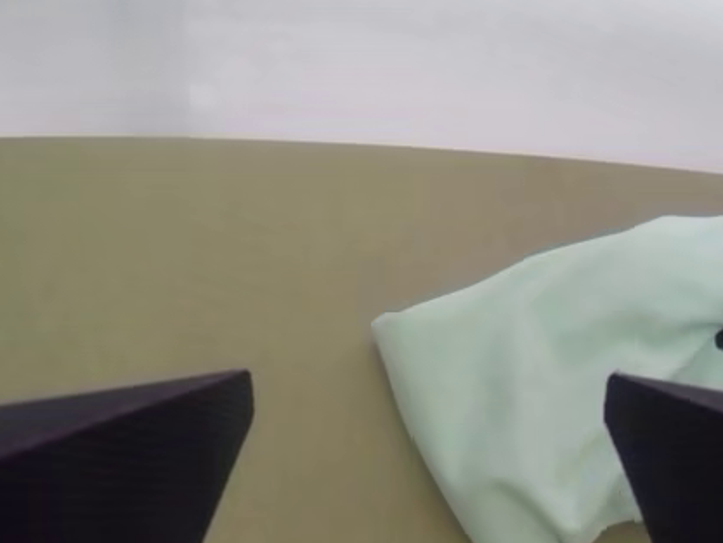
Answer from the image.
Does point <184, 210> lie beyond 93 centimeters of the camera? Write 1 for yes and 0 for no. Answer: 0
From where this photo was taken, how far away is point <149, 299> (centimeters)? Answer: It's 42.9 centimeters away.
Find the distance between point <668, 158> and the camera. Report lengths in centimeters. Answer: It's 81.4 centimeters away.
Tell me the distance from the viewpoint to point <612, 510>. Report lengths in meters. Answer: Roughly 0.364 meters from the viewpoint.
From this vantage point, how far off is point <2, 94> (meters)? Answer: About 0.585 meters.
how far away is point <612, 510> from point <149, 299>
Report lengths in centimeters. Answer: It's about 36.5 centimeters.
